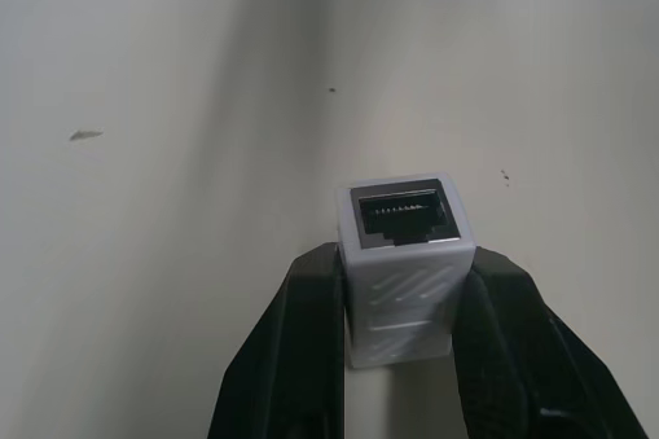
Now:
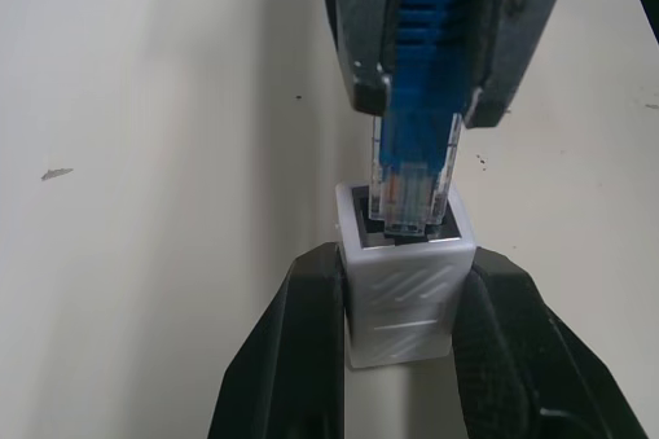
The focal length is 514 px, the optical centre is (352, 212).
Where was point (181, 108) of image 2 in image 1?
[210, 86]
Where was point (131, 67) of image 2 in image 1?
[164, 40]
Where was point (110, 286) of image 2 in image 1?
[121, 254]
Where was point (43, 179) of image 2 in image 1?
[71, 140]
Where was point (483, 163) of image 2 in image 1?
[507, 179]
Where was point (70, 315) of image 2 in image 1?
[78, 277]
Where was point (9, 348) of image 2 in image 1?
[15, 303]
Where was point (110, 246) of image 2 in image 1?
[125, 215]
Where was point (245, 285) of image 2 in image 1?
[253, 269]
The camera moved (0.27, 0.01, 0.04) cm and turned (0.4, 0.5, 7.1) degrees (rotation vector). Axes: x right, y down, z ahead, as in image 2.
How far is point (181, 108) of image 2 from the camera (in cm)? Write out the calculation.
Same point in image 1: (210, 86)
Lens distortion: small
Without the rotation = (210, 86) rotated by (-0.4, -0.5, -7.1) degrees = (191, 108)
Parallax in x = 191 - 181 = 10 px
Pixels from centre = 191 - 352 = -161 px
Depth = (focal length × move right - pixels from centre × move ahead) / parallax = (514 × 0.27 - (-161) × 0.04) / 10 = (138.78 - (-6.44)) / 10 = 145.22 / 10 = 14.5 cm
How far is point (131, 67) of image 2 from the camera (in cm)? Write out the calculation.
Same point in image 1: (164, 40)
Lens distortion: small
Without the rotation = (164, 40) rotated by (-0.4, -0.5, -7.1) degrees = (140, 68)
Parallax in x = 140 - 131 = 9 px, too small to triangulate
Depth by eye ≈ 15.2 cm
